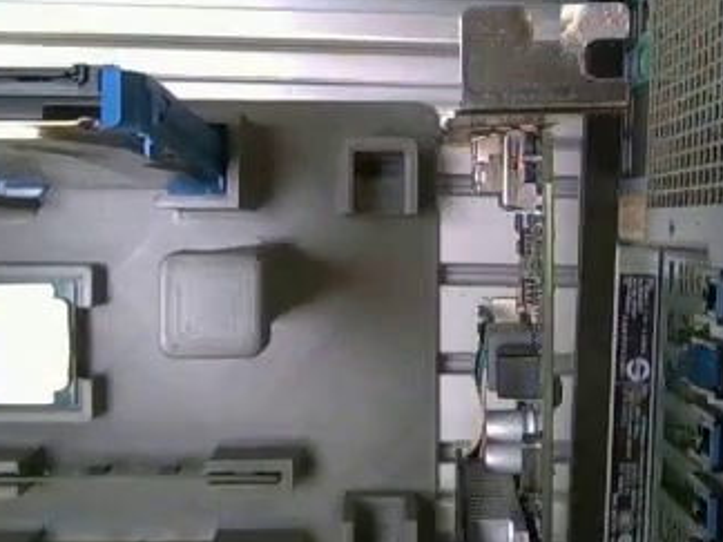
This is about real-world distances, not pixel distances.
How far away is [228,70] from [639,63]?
175mm

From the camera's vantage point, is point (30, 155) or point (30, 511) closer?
point (30, 155)

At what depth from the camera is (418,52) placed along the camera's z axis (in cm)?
38.4

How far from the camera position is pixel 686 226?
278 mm

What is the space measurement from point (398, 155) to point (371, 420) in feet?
0.38

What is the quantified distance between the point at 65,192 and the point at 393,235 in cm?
14.2

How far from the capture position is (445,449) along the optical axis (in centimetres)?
39.1

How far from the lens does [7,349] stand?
372 millimetres

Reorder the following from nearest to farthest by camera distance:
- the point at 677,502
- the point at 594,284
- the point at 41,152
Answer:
the point at 41,152
the point at 677,502
the point at 594,284

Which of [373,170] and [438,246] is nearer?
[373,170]

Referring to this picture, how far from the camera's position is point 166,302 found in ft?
0.80

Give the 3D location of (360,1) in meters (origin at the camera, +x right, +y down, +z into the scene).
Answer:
(0.000, -0.119, 0.384)

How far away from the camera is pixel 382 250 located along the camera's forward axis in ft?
1.26

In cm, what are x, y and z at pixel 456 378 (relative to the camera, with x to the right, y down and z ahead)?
(4.2, 4.7, 38.9)

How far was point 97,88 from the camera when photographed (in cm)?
23.2

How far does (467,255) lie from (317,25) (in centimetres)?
12.1

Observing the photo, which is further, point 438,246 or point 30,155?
point 438,246

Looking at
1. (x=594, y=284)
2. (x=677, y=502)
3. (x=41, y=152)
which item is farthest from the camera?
(x=594, y=284)

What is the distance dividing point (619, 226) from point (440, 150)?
84mm

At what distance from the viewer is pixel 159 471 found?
375mm

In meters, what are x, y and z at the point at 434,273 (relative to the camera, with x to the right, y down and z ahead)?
(0.032, 0.001, 0.383)

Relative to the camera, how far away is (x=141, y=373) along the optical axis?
38.6 cm

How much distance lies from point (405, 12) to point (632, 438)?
21.0cm
